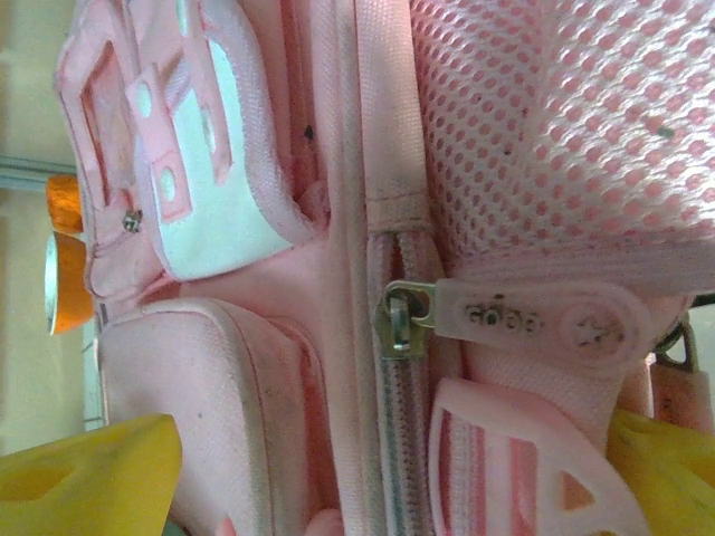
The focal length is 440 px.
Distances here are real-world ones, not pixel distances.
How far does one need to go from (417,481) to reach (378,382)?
21 millimetres

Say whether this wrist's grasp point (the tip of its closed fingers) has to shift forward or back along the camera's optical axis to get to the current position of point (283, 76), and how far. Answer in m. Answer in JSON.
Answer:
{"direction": "forward", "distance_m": 0.025}

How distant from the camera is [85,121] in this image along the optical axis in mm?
275

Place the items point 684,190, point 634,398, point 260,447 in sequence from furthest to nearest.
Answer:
point 260,447 → point 634,398 → point 684,190

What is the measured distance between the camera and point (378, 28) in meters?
0.089

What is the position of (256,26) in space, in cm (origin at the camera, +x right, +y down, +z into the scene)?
(-2.7, -6.6, 11.8)

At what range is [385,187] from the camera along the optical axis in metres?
0.090

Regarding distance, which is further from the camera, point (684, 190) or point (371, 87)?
point (371, 87)

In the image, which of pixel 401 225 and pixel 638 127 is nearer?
pixel 638 127

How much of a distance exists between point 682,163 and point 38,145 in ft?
2.844

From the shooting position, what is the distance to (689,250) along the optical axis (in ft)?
0.197

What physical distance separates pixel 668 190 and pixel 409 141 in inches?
1.80

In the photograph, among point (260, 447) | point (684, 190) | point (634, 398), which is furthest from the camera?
point (260, 447)

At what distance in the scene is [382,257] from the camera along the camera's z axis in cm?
9.0

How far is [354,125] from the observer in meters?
0.095

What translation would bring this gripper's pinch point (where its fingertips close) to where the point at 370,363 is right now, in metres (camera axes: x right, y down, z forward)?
(0.001, -0.015, 0.000)

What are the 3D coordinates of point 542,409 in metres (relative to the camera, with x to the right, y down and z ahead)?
(0.029, 0.022, 0.070)

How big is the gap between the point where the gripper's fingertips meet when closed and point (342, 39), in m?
0.085

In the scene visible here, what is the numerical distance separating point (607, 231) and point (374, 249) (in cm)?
4.2

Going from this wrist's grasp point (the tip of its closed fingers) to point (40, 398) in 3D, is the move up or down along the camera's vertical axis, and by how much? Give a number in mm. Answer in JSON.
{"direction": "down", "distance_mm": 160}

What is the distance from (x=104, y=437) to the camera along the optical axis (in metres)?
0.081

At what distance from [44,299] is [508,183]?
0.837 m

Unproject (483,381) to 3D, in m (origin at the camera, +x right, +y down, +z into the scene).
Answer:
(0.024, 0.020, 0.083)

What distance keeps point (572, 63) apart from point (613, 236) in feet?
0.092

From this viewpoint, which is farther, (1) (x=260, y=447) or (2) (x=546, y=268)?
(1) (x=260, y=447)

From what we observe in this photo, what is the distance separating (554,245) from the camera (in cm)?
7.1

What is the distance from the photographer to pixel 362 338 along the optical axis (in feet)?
0.309
